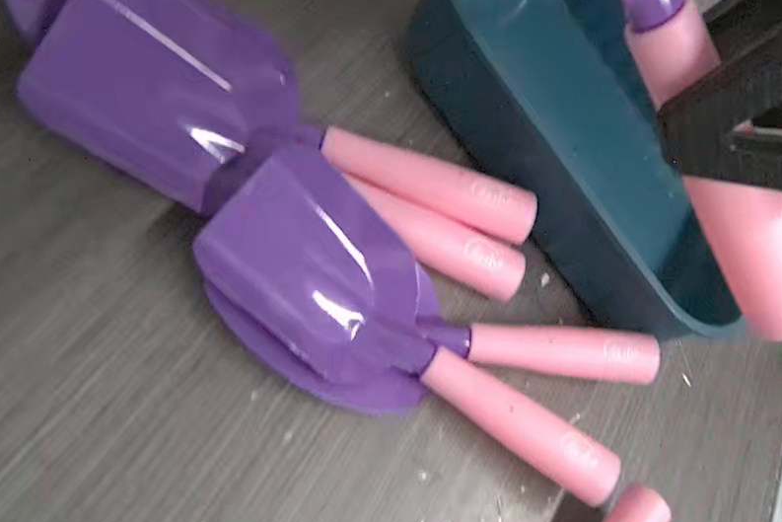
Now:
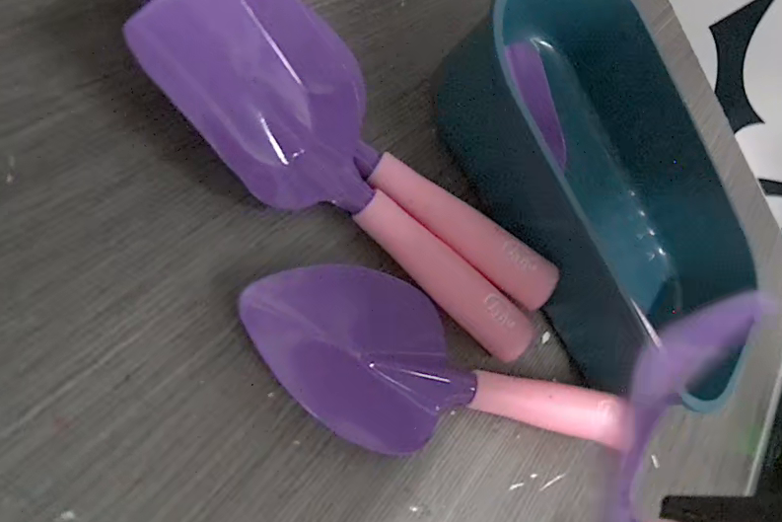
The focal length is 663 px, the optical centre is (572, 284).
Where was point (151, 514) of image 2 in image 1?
out of view
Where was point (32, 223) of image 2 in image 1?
out of view
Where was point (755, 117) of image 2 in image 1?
out of view
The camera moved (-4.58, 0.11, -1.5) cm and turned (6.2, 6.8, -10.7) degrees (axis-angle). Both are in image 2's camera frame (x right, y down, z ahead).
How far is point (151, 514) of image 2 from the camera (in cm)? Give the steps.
Match in image 1: out of view, so can't triangulate
Estimated depth ≈ 21.0 cm
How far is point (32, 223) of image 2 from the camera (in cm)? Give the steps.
Match in image 1: out of view, so can't triangulate
Estimated depth ≈ 20.5 cm
